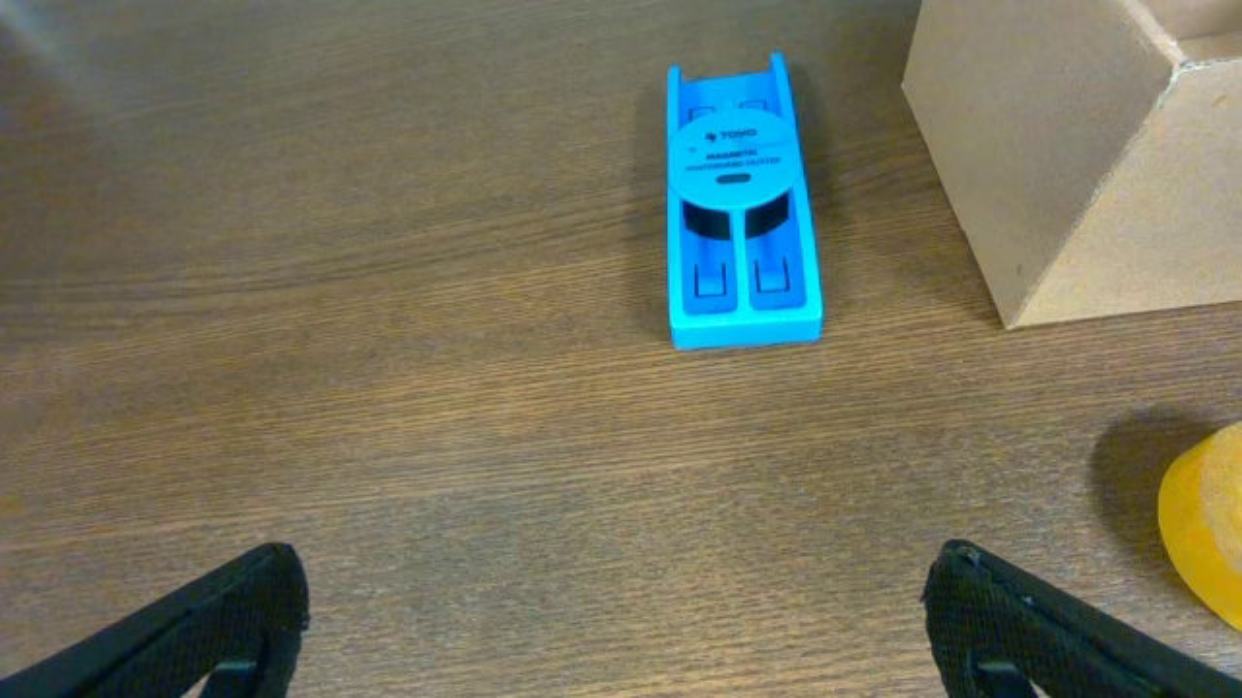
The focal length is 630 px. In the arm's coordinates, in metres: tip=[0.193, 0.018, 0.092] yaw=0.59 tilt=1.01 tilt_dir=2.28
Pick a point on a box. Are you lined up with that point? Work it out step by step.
Box: pixel (1076, 94)
Spot straight below the gripper: (681, 649)
Error right in the picture ~ 0.117 m
Error up in the picture ~ 0.124 m
Picture right, in the arm's axes = (cos(yaw), sin(yaw)) = (cos(0.59), sin(0.59)) = (0.831, 0.556)
Picture up, in the arm's axes = (-sin(yaw), cos(yaw)) = (-0.556, 0.831)
Move = error right * picture right + error up * picture up = 0.117 * (0.831, 0.556) + 0.124 * (-0.556, 0.831) = (0.028, 0.168) m
Target = tip + move = (0.193, 0.018) + (0.028, 0.168) = (0.221, 0.186) m
Length of the move = sqrt(0.028**2 + 0.168**2) = 0.170 m
Lined up (within 0.02 m)? 0.170 >= 0.02, so no
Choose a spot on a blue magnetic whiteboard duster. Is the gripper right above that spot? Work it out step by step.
Blue magnetic whiteboard duster: pixel (744, 262)
Spot straight below the gripper: (681, 649)
Error right in the picture ~ 0.029 m
Error up in the picture ~ 0.123 m
Picture right, in the arm's axes = (cos(yaw), sin(yaw)) = (cos(0.59), sin(0.59)) = (0.831, 0.556)
Picture up, in the arm's axes = (-sin(yaw), cos(yaw)) = (-0.556, 0.831)
Move = error right * picture right + error up * picture up = 0.029 * (0.831, 0.556) + 0.123 * (-0.556, 0.831) = (-0.044, 0.118) m
Target = tip + move = (0.193, 0.018) + (-0.044, 0.118) = (0.149, 0.136) m
Length of the move = sqrt((-0.044)**2 + 0.118**2) = 0.126 m
Lined up (within 0.02 m)? 0.126 >= 0.02, so no
